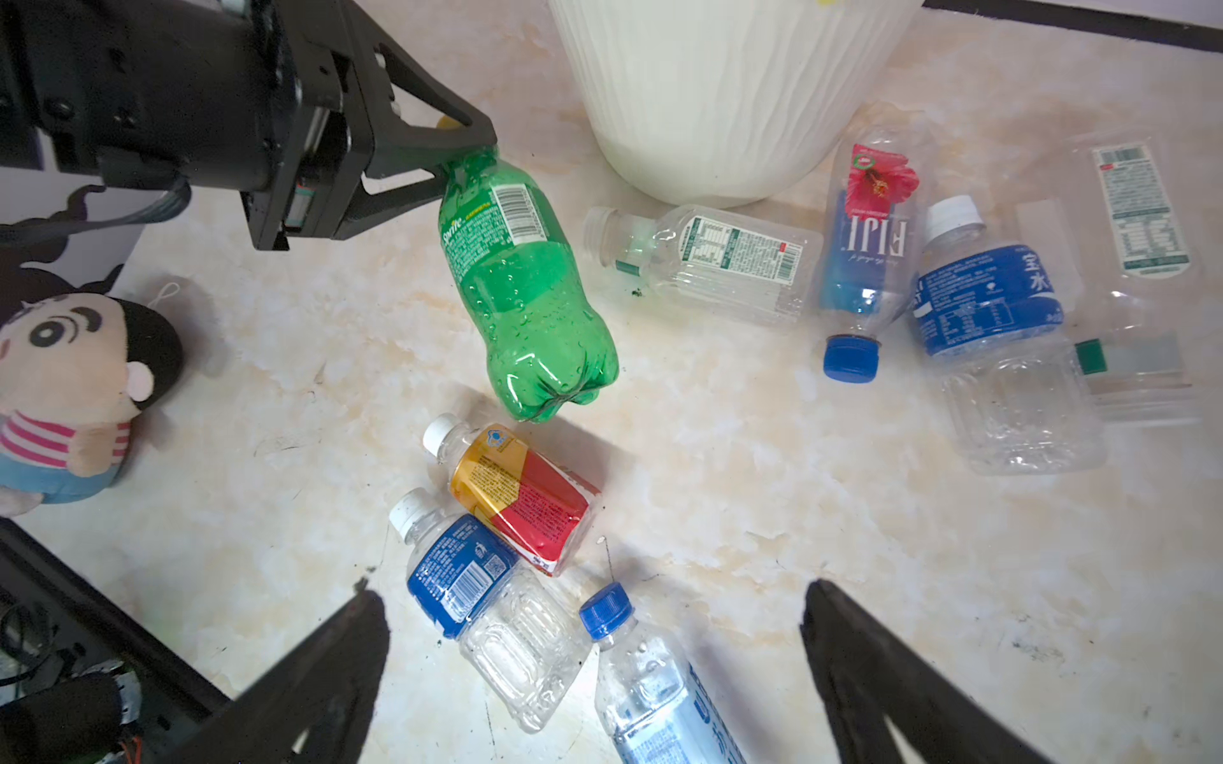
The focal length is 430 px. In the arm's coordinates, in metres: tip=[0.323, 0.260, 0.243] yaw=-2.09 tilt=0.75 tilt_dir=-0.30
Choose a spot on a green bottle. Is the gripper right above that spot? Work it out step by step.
Green bottle: at (554, 359)
Going straight down, the gripper lands at: (652, 520)
Offset right in the picture ≈ -0.031 m
Offset up in the picture ≈ 0.074 m
Picture right, in the arm's axes = (cos(yaw), sin(yaw)) = (cos(-2.09), sin(-2.09)) = (-0.496, -0.868)
Picture up, in the arm's axes = (-sin(yaw), cos(yaw)) = (0.868, -0.496)
Move = offset right · picture right + offset up · picture up = -0.031 · (-0.496, -0.868) + 0.074 · (0.868, -0.496) = (0.080, -0.010) m
New position = tip + move = (0.323, 0.260) + (0.080, -0.010) = (0.403, 0.250) m
Length of the move = √(0.080² + (-0.010)²) = 0.081 m
Lined up (within 0.02 m)? 0.081 ≥ 0.02, so no
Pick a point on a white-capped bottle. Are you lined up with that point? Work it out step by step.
White-capped bottle: at (473, 584)
Going straight down, the gripper lands at: (652, 520)
Offset right in the picture ≈ -0.109 m
Offset up in the picture ≈ -0.033 m
Picture right, in the arm's axes = (cos(yaw), sin(yaw)) = (cos(-2.09), sin(-2.09)) = (-0.496, -0.868)
Picture up, in the arm's axes = (-sin(yaw), cos(yaw)) = (0.868, -0.496)
Move = offset right · picture right + offset up · picture up = -0.109 · (-0.496, -0.868) + (-0.033) · (0.868, -0.496) = (0.025, 0.111) m
New position = tip + move = (0.323, 0.260) + (0.025, 0.111) = (0.348, 0.371) m
Length of the move = √(0.025² + 0.111²) = 0.114 m
Lined up (within 0.02 m)? 0.114 ≥ 0.02, so no
